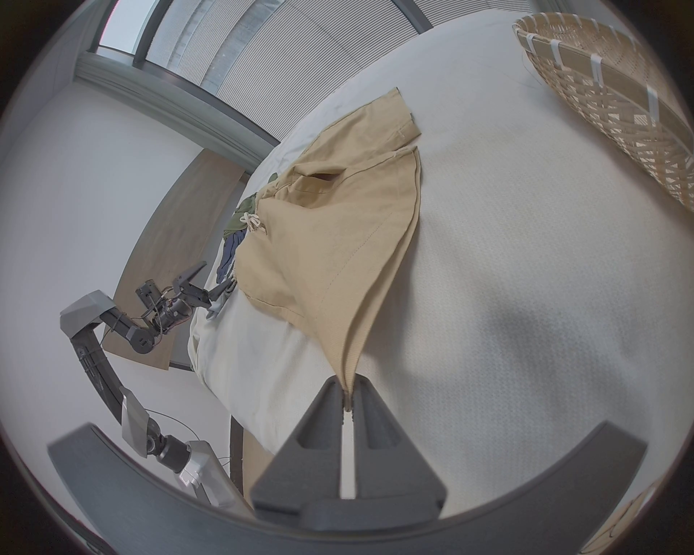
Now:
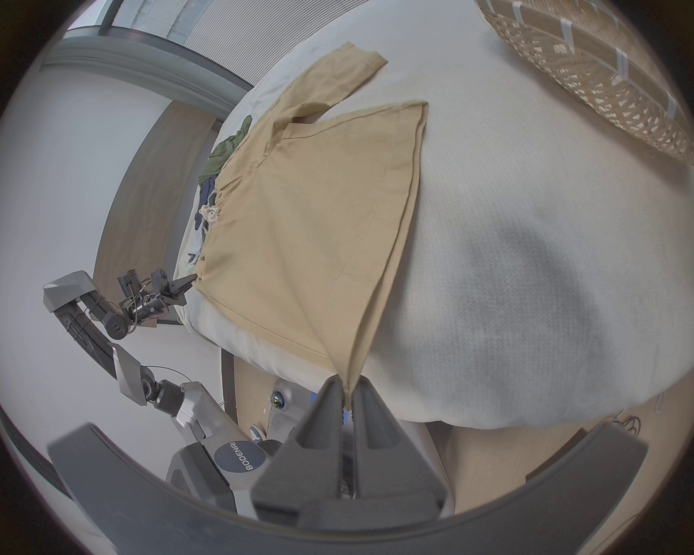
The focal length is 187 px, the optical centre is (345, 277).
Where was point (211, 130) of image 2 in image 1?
[239, 182]
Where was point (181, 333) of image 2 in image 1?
[192, 382]
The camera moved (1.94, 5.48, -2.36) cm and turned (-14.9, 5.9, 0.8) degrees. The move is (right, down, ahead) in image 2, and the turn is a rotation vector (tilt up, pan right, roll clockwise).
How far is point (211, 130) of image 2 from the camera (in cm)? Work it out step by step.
Match in image 1: (239, 182)
Lens distortion: too large to triangulate
Depth ≈ 94.7 cm
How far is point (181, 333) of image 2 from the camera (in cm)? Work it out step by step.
Match in image 1: (192, 382)
Lens distortion: too large to triangulate
Depth ≈ 87.7 cm
